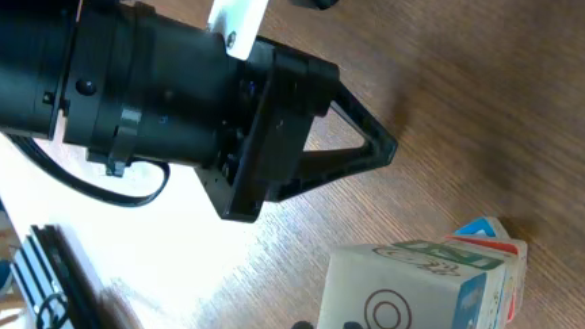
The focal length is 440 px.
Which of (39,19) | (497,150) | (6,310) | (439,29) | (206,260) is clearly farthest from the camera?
(6,310)

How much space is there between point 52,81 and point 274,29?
197 mm

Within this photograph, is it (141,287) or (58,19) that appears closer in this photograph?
(58,19)

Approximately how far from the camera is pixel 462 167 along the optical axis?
0.759 feet

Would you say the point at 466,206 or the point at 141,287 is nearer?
the point at 466,206

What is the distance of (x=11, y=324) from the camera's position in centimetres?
182.7

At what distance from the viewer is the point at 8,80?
143 mm

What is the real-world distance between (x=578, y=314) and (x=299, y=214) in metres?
0.167

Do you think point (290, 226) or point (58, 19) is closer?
point (58, 19)

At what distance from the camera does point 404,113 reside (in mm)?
255

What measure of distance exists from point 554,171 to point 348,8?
0.159 m

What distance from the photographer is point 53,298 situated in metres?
0.413

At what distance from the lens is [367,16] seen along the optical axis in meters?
0.275

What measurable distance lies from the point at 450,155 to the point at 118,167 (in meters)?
0.166

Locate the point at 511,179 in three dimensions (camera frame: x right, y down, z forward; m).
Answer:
(0.112, 0.008, 0.216)

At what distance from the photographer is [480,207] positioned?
8.82 inches

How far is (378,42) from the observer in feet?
0.883

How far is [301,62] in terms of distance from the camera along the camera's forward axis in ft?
0.507

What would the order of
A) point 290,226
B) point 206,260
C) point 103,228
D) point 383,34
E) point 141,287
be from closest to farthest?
point 383,34 → point 290,226 → point 206,260 → point 141,287 → point 103,228

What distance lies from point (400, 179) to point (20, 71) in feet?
0.612

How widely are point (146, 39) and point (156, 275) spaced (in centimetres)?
25.7

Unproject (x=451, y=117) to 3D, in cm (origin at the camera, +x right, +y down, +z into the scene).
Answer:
(8.8, -2.6, 23.8)

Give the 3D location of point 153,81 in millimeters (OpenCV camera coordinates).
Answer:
(-48, -29, 160)
